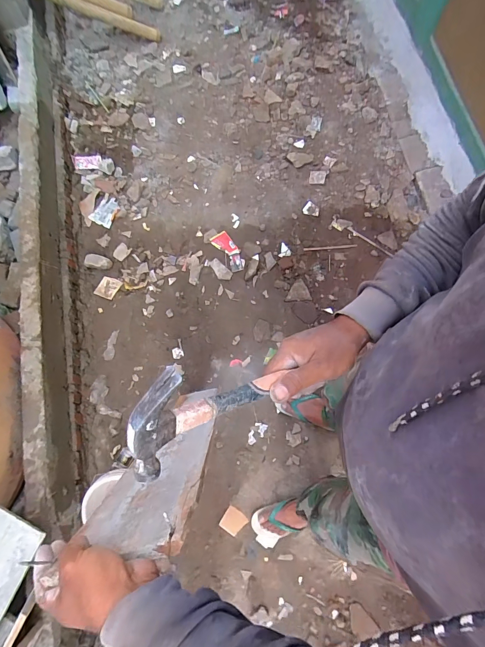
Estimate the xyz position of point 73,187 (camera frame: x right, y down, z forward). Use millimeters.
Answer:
(-828, -667, 1645)

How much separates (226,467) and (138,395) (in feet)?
1.53

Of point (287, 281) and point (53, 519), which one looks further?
point (287, 281)

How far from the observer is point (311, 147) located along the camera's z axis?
69.00 inches

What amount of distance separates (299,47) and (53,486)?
7.884 feet

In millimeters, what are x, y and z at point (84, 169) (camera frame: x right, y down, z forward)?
(-795, -775, 1688)

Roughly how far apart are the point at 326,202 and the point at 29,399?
151.2cm

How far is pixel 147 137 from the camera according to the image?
173.7 centimetres

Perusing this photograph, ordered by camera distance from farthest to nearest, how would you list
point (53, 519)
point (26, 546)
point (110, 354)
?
1. point (110, 354)
2. point (53, 519)
3. point (26, 546)

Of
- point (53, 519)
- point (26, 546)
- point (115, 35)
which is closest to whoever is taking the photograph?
point (26, 546)

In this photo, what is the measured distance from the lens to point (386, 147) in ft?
5.78

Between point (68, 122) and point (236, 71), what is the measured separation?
93.9 cm

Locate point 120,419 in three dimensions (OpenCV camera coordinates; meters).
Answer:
(-0.504, 0.398, 1.388)

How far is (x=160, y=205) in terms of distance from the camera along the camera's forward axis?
1.65 metres

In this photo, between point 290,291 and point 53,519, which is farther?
point 290,291

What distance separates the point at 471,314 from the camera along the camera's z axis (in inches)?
9.23

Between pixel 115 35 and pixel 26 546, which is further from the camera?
pixel 115 35

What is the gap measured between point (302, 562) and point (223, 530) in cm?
30.9

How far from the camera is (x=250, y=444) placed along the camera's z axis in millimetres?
1346

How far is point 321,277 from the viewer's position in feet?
5.14

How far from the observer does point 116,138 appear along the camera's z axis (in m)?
1.74

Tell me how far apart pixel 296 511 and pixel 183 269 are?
1.10 meters

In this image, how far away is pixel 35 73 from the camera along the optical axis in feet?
4.93
